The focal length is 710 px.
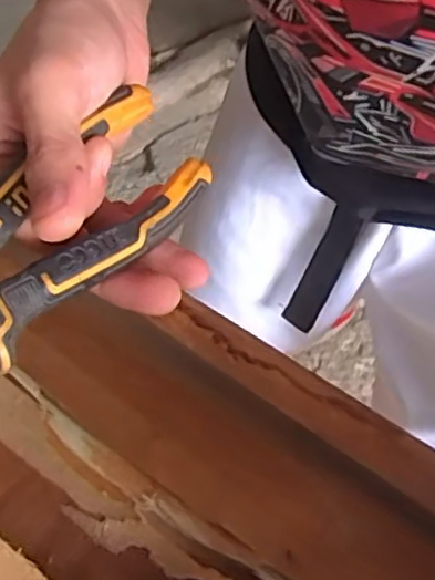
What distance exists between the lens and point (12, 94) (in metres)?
0.223

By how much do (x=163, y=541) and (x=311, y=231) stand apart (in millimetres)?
333

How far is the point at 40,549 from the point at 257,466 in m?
0.072

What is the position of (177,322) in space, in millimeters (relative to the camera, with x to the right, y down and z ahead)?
(-15, 12, 255)

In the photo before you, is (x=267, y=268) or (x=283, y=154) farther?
(x=267, y=268)

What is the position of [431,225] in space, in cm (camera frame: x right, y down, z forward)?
(11.7, -3.7, 41.4)

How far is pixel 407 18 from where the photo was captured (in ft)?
0.720

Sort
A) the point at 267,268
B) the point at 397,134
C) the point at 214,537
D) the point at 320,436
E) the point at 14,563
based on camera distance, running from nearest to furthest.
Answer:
1. the point at 14,563
2. the point at 214,537
3. the point at 320,436
4. the point at 397,134
5. the point at 267,268

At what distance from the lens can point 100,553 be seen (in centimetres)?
19.8

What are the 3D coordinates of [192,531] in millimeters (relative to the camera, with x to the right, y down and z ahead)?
(-8, 69, 208)

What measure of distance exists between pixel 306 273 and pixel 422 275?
8.3 cm

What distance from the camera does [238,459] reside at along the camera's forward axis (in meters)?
0.230

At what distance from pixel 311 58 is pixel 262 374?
0.119 meters

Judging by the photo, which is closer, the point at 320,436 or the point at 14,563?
the point at 14,563

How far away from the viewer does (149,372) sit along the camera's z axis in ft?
0.813

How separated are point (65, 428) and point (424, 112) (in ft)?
0.542

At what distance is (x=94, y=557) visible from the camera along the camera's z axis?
0.645 ft

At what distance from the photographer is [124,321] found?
0.849 ft

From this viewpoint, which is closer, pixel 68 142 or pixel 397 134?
pixel 68 142

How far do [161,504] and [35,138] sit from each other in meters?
0.115

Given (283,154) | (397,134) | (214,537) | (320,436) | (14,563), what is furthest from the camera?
(283,154)

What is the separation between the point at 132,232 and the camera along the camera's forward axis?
23.8cm

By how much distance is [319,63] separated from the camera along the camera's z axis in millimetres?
266
